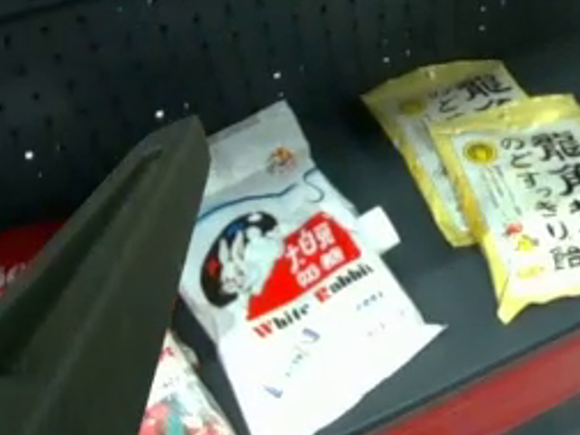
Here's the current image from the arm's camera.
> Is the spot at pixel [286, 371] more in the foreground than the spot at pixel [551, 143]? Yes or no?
Yes.
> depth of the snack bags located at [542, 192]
529 millimeters.
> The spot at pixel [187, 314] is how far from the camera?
513 millimeters.
